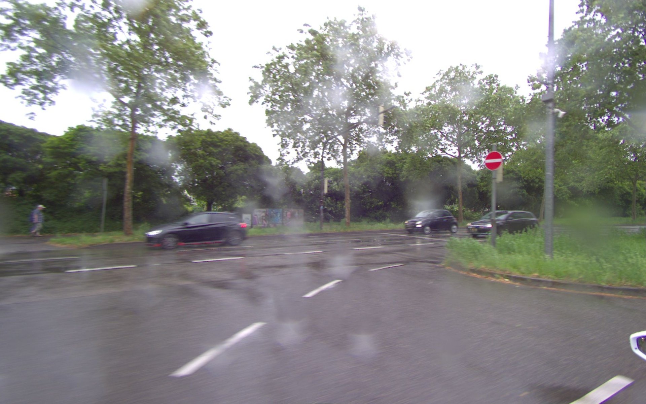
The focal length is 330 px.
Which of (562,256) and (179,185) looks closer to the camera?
(562,256)

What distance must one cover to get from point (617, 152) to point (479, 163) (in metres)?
36.0

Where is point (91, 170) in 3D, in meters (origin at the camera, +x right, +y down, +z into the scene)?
(-13.50, -1.88, 19.14)

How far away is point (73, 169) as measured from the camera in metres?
19.3

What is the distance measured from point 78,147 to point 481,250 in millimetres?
26016

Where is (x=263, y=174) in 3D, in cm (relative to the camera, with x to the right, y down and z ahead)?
(-443, -211, 2392)

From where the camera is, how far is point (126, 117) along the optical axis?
1690cm

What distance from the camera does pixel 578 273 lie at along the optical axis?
21.8 feet

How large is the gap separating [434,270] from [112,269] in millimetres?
19242

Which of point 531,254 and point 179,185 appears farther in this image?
point 179,185

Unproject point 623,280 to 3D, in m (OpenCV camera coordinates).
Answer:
(6.74, 1.66, 7.49)

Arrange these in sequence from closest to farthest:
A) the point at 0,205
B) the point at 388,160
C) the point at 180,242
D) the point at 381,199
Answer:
the point at 180,242 → the point at 0,205 → the point at 388,160 → the point at 381,199

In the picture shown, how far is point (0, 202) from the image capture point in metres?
18.0

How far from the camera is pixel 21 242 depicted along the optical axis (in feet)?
45.2

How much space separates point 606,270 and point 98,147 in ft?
76.1

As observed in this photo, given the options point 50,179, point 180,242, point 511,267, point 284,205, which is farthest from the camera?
point 284,205

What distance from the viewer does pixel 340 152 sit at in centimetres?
2414

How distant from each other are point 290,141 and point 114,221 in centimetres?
1184

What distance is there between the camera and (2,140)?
18540 millimetres

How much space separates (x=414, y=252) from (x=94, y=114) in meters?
16.4

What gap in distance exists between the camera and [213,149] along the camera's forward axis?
21.6 metres

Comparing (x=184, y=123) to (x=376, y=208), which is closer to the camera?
(x=184, y=123)

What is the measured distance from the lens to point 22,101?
46.8ft
